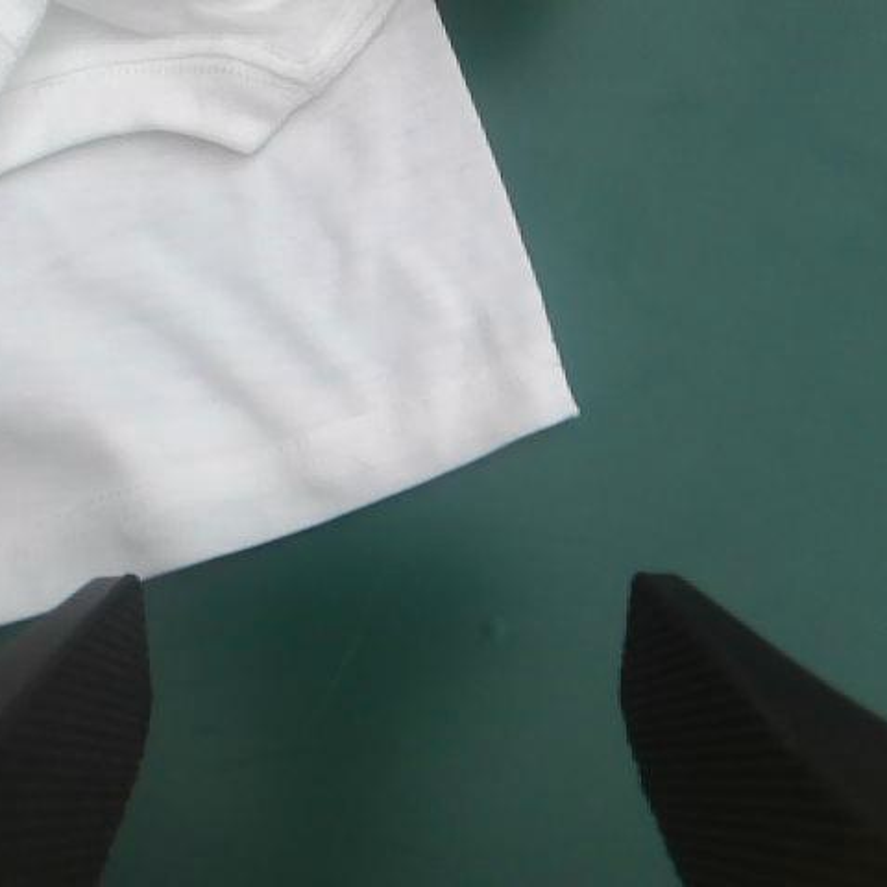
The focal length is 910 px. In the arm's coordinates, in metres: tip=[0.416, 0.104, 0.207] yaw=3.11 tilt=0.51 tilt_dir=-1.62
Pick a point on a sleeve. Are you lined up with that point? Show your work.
Sleeve: at (189, 370)
Where the gripper would land: (365, 588)
Error right in the image ~ -0.047 m
Error up in the image ~ 0.056 m
Image right, in the arm's axes = (cos(yaw), sin(yaw)) = (cos(3.11), sin(3.11)) = (-1.000, 0.032)
Image up, in the arm's axes = (-sin(yaw), cos(yaw)) = (-0.032, -1.000)
Move = error right * image right + error up * image up = -0.047 * (-1.000, 0.032) + 0.056 * (-0.032, -1.000) = (0.045, -0.058) m
Target = tip + move = (0.416, 0.104) + (0.045, -0.058) = (0.461, 0.046) m
Distance to move = sqrt(0.045**2 + (-0.058)**2) = 0.073 m
Lined up (within 0.02 m)? 0.073 >= 0.02, so no
